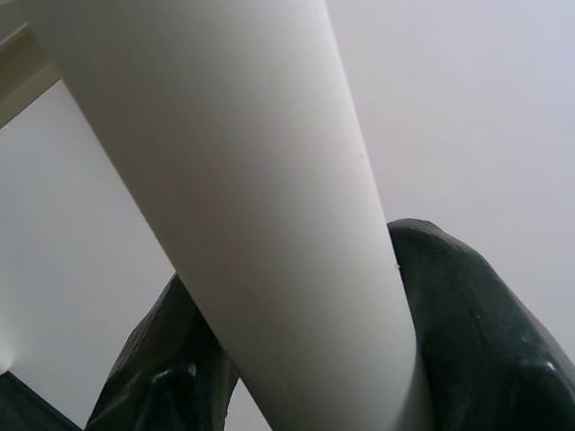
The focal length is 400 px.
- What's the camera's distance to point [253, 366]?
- Roughly 2.5 inches.
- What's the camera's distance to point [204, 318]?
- The depth is 2.7 inches.
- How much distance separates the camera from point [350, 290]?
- Estimated at 2.4 inches.
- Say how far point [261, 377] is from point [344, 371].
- That's roughly 0.5 inches.
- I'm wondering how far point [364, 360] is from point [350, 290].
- They're about 0.5 inches apart.
